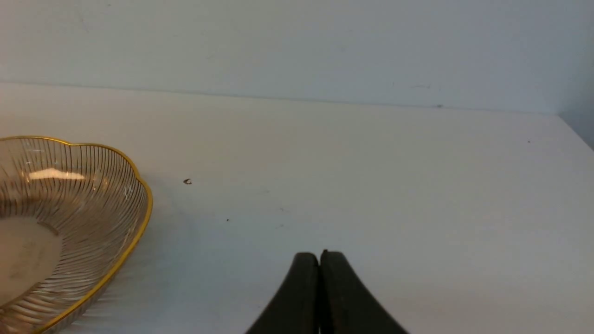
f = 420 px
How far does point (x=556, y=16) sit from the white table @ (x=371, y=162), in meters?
The distance is about 0.306 m.

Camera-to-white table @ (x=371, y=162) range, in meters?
Roughly 0.487 m from the viewpoint.

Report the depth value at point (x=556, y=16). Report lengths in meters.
About 0.532 m from the camera.

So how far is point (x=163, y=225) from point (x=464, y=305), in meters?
Approximately 0.265 m.

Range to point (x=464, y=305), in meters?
Close to 0.326 m.

